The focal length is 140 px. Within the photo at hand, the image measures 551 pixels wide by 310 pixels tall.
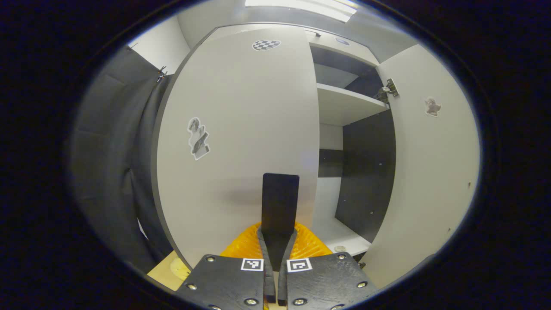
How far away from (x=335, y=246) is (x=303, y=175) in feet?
1.14

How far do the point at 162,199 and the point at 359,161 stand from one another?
20.50 inches

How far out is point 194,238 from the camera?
0.14 meters

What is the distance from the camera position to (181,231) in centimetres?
14.1

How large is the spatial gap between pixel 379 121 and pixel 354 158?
17.8 centimetres

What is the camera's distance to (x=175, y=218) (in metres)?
0.14

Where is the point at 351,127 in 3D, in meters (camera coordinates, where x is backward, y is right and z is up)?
(-0.439, 0.282, 0.125)

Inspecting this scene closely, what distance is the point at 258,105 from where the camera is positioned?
15.5cm

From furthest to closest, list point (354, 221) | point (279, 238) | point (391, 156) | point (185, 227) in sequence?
1. point (354, 221)
2. point (391, 156)
3. point (185, 227)
4. point (279, 238)

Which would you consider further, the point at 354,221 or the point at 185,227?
the point at 354,221

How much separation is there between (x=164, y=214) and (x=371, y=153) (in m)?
0.51

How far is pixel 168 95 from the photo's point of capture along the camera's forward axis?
0.464ft

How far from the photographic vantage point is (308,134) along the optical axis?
0.523ft

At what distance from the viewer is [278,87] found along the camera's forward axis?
0.16m

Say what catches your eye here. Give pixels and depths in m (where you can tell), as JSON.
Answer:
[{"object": "ceiling light panel", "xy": [305, 6]}, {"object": "white shoe cabinet", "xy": [241, 129], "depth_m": 0.153}, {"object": "shelf", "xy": [344, 103], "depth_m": 0.288}]

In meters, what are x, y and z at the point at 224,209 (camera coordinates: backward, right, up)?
(-0.148, -0.060, -0.071)

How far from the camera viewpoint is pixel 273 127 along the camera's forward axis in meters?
0.16

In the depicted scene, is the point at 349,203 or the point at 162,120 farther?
the point at 349,203
